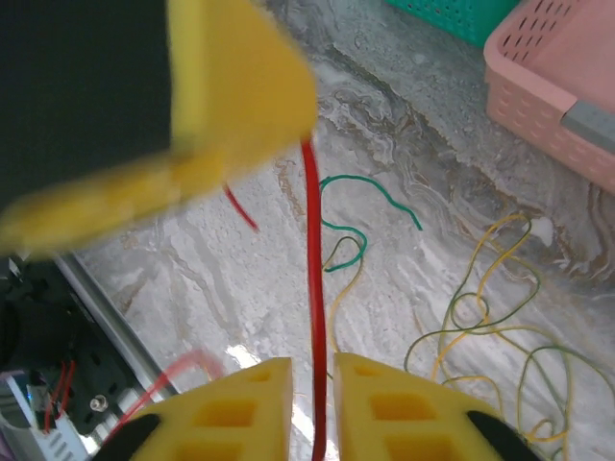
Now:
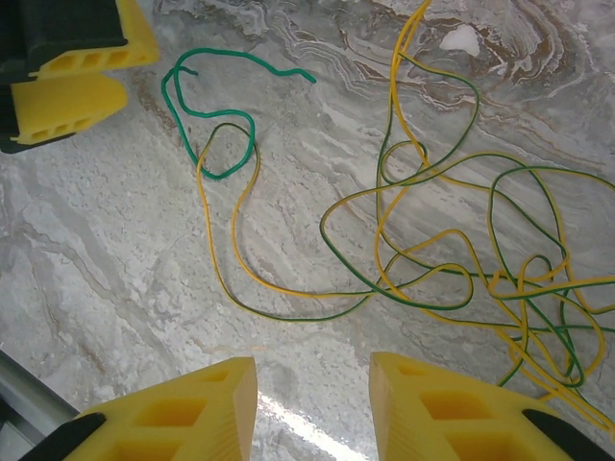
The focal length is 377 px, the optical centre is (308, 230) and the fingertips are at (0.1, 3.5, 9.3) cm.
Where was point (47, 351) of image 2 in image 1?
[172, 350]
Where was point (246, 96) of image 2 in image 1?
[363, 211]
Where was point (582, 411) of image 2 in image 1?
out of view
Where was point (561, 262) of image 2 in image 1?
[561, 432]
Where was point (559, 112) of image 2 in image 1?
[597, 314]
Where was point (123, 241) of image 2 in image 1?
[244, 289]
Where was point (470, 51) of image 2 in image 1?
[544, 240]
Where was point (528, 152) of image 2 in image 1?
[564, 335]
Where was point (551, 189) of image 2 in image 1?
[572, 370]
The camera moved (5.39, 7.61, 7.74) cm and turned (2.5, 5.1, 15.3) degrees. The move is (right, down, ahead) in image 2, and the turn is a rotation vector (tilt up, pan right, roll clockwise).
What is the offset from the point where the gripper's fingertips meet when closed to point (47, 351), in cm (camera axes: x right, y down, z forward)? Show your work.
Match in image 1: (172, 350)
Lens distortion: small
Corrected for the turn = (172, 350) rotated by (-2.5, -5.1, -15.3) degrees = (172, 411)
Shift in x = 172 - 47 = 125 px
Pixels from centre = 172 - 308 = -136 px
Depth = (focal length · move right - pixels from centre · move ahead) / shift = (377 · 5.39 - (-136) · 7.74) / 125 = (2032.03 - (-1052.64)) / 125 = 3084.67 / 125 = 24.7 cm
Right of the camera ≈ -17.4 cm
Down from the camera ≈ 8.0 cm
From the fingertips = (right, down, depth) - fingertips = (-17.4, 8.0, 24.7) - (0.1, 3.5, 9.3) = (-17.5, 4.5, 15.4) cm
Is that point where the fingertips would close? no
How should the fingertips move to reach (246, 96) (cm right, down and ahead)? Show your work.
Match in image 1: (363, 211)
Lens distortion: small
Corrected for the turn = (363, 211) rotated by (-2.5, -5.1, -15.3) degrees = (325, 218)
Shift in y = 218 - 96 = 122 px
Pixels from centre = 218 - 230 = -12 px
Depth = (focal length · move down - pixels from centre · move ahead) / shift = (377 · 7.61 - (-12) · 7.74) / 122 = (2868.97 - (-92.88)) / 122 = 2961.85 / 122 = 24.3 cm
Right of the camera = (x - centre x) · depth / focal length = (246 - 308) · 24.3 / 377 = -4.0 cm
Down from the camera = (y - centre y) · depth / focal length = (96 - 230) · 24.3 / 377 = -8.6 cm
From the fingertips = (right, down, depth) - fingertips = (-4.0, -8.6, 24.3) - (0.1, 3.5, 9.3) = (-4.1, -12.1, 15.0) cm
Is that point where the fingertips would close? no
